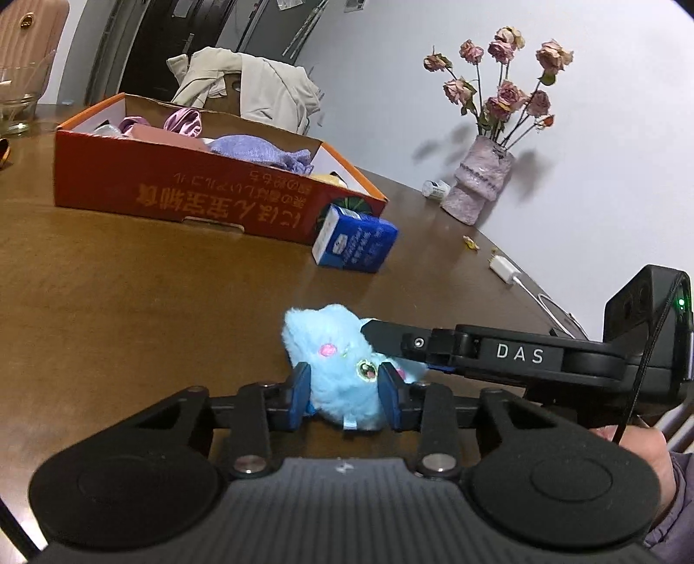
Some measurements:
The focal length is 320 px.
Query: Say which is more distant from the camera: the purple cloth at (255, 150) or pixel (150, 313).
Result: the purple cloth at (255, 150)
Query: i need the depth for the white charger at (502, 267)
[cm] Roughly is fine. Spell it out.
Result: fifty-seven centimetres
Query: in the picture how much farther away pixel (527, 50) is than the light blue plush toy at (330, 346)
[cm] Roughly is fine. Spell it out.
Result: fifty-two centimetres
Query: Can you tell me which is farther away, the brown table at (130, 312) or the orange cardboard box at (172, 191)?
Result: the orange cardboard box
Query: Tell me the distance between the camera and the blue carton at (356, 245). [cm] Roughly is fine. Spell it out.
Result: thirty-one centimetres
